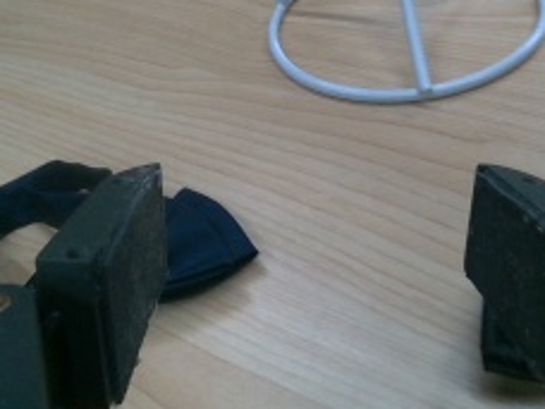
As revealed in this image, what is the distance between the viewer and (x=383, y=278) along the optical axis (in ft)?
0.556

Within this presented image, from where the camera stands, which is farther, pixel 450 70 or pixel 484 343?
pixel 450 70

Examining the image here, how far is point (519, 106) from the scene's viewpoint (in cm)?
20.3

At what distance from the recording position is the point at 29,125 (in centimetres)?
26.7

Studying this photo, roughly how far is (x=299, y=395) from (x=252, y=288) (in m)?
0.040

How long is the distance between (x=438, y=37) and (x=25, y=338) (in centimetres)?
23.0

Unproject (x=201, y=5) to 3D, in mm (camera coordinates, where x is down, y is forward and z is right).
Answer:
(-120, 308, -43)

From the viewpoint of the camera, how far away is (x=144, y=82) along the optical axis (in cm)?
27.0

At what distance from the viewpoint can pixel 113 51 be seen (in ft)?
0.974

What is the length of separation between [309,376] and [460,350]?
0.044 meters

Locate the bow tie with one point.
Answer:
(190, 230)

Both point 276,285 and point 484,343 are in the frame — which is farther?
point 276,285

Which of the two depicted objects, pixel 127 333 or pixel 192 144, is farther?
pixel 192 144

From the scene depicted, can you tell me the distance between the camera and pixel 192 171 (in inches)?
8.66

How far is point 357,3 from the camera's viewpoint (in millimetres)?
274

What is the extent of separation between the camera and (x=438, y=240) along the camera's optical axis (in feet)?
0.571

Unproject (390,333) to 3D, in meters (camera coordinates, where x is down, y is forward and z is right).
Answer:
(0.039, 0.158, 0.035)

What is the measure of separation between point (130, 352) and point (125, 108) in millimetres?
200
